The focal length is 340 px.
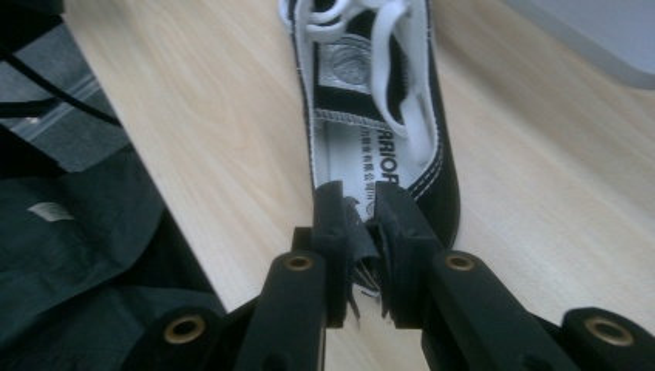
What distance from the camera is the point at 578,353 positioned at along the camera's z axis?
0.054m

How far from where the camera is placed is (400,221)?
84 millimetres

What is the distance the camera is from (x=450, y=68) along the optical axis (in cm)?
21.0

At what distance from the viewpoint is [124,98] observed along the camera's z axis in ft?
0.858

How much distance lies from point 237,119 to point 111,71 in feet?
0.428

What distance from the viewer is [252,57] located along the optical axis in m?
0.249

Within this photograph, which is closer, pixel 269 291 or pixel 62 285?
pixel 269 291

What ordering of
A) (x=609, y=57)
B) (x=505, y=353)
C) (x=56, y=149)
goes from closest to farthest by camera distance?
(x=505, y=353), (x=609, y=57), (x=56, y=149)

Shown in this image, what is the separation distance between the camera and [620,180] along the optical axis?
0.170 metres

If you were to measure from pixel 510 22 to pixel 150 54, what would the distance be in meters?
0.267

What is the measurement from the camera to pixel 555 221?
17.0 cm

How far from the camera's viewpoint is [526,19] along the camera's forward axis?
0.211m

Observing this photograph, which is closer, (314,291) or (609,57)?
(314,291)

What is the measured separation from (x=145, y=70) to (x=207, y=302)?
7.57 inches

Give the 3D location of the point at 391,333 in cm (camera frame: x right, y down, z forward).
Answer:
(3.3, 7.6, 17.2)

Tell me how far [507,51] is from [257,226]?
7.39 inches

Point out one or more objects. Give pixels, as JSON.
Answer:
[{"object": "sneaker", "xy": [371, 116]}]

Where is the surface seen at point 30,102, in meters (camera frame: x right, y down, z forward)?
(-1.123, -0.312, 1.262)
